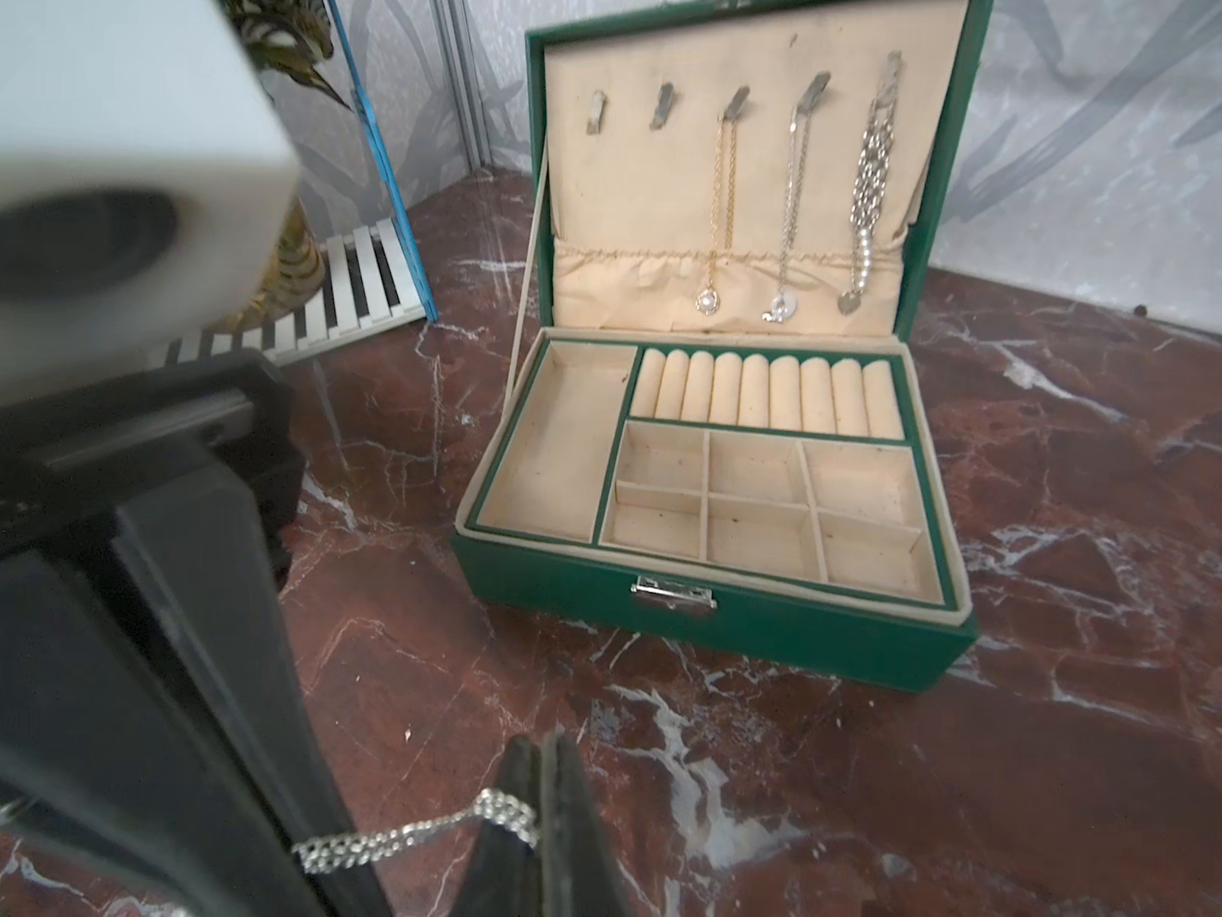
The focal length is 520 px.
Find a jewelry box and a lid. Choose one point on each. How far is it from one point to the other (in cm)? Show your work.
Jewelry box: pixel (704, 494), depth ≈ 26.1 cm
Lid: pixel (633, 227), depth ≈ 34.4 cm
Gap in the image plane ≈ 16.3 cm
Depth gap = 34.4 − 26.1 = 8.3 cm
Straight-line distance = √(gap in the image plane² + depth gap²) = √(16.3² + 8.3²) = 18.3 cm
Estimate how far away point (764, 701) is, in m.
0.249
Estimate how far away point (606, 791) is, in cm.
23.6
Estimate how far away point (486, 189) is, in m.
0.698
